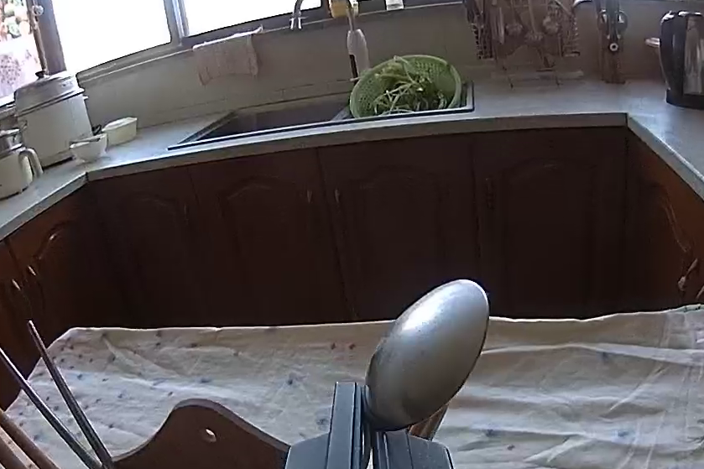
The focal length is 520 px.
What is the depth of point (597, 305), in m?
1.236
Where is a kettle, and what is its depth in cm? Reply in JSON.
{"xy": [690, 52], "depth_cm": 93.3}
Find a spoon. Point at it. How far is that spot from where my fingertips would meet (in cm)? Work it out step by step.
Where the fingertips would meet: at (363, 405), depth ≈ 12.9 cm
Spoon: at (425, 359), depth ≈ 10.2 cm
Ahead = object depth - fingertip depth = 10.2 - 12.9 = -2.7 cm
Right of the fingertips ≈ 1.2 cm
Down from the fingertips ≈ -1.7 cm
Distance = √(ahead² + right² + down²) = √((-2.7)² + 1.2² + (-1.7)²) = 3.4 cm
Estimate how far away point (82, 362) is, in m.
0.554
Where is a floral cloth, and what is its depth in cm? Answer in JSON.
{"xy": [658, 423], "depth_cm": 34.9}
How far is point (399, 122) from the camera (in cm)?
114.0
